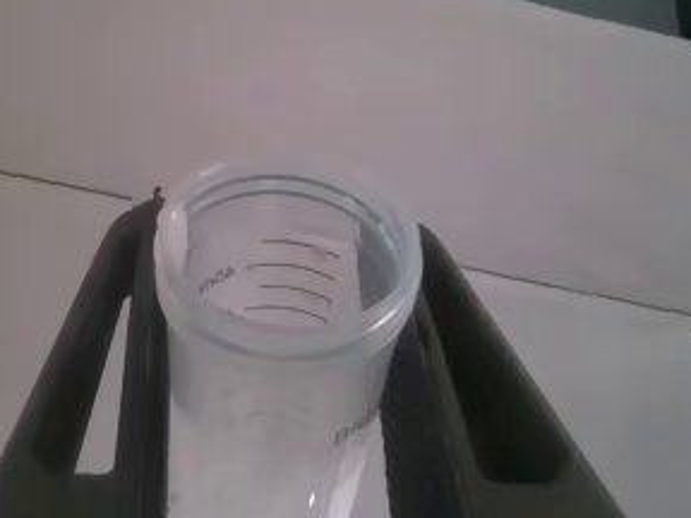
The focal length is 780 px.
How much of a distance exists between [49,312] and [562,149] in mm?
777

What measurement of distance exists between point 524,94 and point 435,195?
201mm

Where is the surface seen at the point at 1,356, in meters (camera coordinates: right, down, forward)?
(-0.448, 0.127, 0.957)

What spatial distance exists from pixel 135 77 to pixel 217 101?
12.1cm

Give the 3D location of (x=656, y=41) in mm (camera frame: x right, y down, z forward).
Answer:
(453, -324, 1263)

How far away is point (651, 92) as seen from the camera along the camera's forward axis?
125.7cm

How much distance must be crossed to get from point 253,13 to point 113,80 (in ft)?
0.73

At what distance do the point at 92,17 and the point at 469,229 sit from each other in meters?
0.62

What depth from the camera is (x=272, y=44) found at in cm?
112.5

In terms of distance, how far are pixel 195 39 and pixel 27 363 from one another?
1.678ft

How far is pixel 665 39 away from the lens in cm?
126.7

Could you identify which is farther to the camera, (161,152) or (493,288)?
(493,288)

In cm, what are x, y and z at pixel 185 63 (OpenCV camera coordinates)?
(-22.9, -28.0, 109.6)

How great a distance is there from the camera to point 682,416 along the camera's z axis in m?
1.25

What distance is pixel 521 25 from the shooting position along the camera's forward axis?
3.981 feet

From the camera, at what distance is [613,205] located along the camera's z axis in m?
1.24

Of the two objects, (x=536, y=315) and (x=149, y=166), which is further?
(x=536, y=315)

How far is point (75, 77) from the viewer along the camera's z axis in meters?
1.06

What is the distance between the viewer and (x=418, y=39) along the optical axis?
1174mm

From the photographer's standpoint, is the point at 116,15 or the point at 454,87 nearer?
the point at 116,15

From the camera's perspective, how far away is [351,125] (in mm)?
1149
